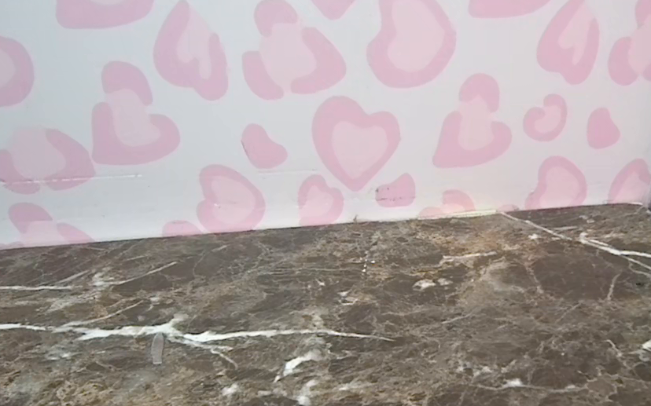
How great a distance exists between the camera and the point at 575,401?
0.831 feet

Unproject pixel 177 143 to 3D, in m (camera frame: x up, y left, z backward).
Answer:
(0.041, 0.114, -0.494)

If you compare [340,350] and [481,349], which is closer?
[481,349]

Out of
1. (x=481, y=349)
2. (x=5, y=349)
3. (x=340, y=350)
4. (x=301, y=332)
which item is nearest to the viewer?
(x=481, y=349)

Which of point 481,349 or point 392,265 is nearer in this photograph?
point 481,349

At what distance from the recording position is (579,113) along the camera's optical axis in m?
0.451

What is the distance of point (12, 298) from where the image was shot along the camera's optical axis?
1.399 feet

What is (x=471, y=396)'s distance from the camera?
272 mm

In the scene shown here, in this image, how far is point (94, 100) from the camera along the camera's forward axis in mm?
487

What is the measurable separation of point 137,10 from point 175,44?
30 mm

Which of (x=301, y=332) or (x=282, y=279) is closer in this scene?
(x=301, y=332)

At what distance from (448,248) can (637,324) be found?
15.6 cm

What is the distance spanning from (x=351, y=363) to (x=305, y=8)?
0.262m

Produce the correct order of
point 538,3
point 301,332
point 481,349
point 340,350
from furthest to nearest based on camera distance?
point 538,3, point 301,332, point 340,350, point 481,349

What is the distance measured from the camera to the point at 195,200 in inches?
20.11

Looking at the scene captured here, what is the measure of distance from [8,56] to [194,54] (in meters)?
0.132

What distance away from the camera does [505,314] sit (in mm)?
330

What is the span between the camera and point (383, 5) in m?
0.439

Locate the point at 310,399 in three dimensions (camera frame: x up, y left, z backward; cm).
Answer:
(-10.2, 0.7, -29.0)

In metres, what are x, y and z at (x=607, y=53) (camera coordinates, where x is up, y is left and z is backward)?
(0.119, -0.239, -0.432)

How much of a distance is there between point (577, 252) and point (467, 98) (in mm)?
157

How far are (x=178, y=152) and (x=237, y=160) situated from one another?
4.6 cm

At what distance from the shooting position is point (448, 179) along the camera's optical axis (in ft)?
1.588
